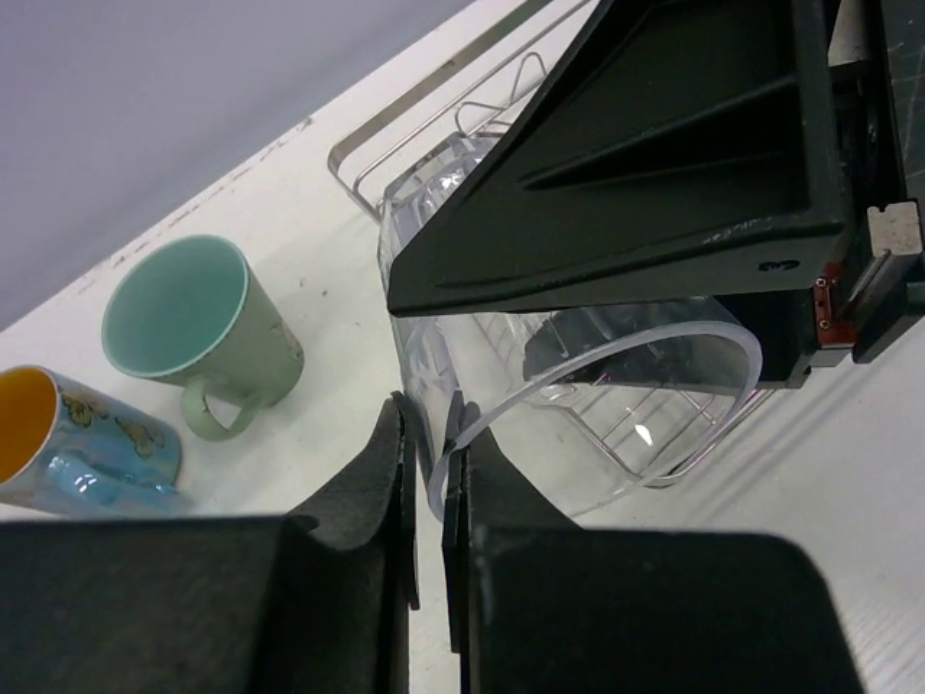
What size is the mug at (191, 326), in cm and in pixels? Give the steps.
True size: about 13.0 cm
Edge pixels: (139, 263), (260, 409)
Size in the image = sqrt((260 - 139)^2 + (409 - 263)^2) = 190 px
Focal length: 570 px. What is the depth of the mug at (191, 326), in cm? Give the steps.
Distance = focal length * true size / size in the image = 570 * 13.0 / 190 = 39.0 cm
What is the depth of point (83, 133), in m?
0.504
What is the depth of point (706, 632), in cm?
3.5
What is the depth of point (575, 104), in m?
0.106
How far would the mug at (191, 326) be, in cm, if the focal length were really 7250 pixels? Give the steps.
Distance = focal length * true size / size in the image = 7250 * 13.0 / 190 = 496.1 cm
